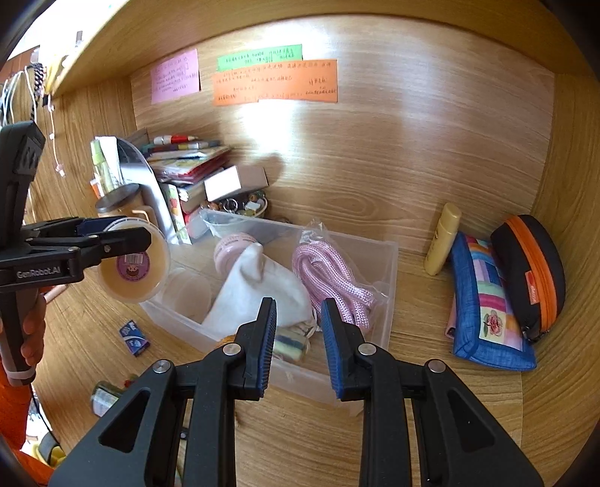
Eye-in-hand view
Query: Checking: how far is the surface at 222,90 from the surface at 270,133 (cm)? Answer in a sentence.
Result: My estimate is 11.8 cm.
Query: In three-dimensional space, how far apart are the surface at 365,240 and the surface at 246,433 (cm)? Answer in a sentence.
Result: It comes to 22.5 cm.
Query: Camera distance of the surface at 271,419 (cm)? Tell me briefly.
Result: 16.2 cm.
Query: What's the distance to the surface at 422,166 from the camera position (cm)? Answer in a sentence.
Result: I'd say 26.4 cm.
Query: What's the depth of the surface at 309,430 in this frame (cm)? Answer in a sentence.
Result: The depth is 15.4 cm.
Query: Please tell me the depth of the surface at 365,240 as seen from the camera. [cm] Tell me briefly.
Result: Looks like 24.1 cm.
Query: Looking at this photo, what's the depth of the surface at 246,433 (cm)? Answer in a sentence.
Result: It's roughly 15.0 cm from the lens.
